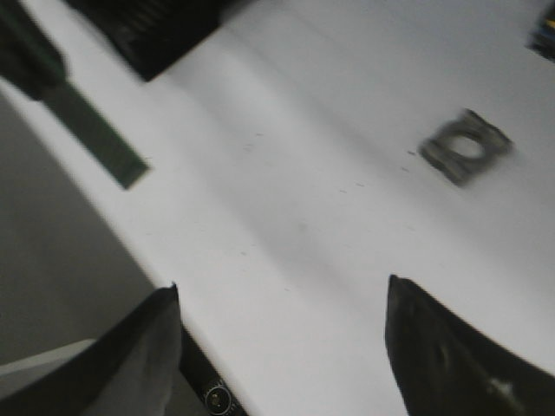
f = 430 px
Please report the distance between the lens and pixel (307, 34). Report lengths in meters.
0.394

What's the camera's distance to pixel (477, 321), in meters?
0.278

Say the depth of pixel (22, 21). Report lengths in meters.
0.134

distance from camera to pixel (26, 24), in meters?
0.135

